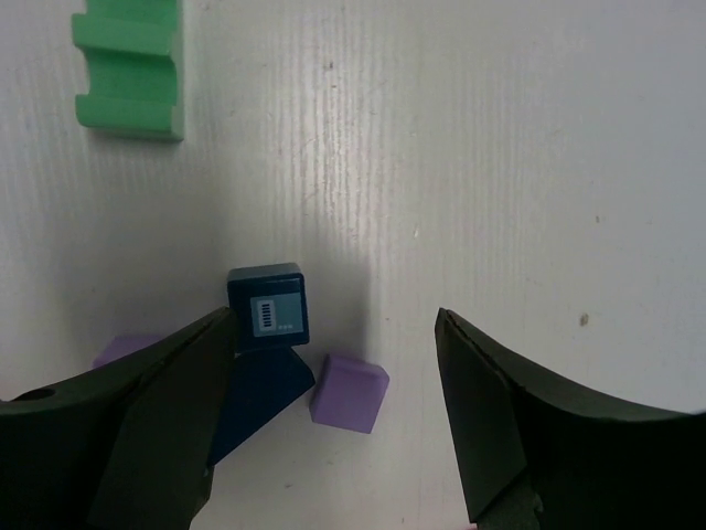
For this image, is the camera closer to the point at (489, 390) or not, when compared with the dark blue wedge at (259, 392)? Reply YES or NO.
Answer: YES
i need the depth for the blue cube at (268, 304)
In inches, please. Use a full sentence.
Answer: The distance from the camera to the blue cube at (268, 304) is 7 inches.
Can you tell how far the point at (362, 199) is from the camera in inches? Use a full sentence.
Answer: The camera is separated from the point at (362, 199) by 8 inches.
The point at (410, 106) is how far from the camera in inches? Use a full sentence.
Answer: The image puts the point at (410, 106) at a depth of 8 inches.
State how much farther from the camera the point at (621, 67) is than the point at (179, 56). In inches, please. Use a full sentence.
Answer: Relative to the camera, the point at (621, 67) is deeper than the point at (179, 56) by 2 inches.
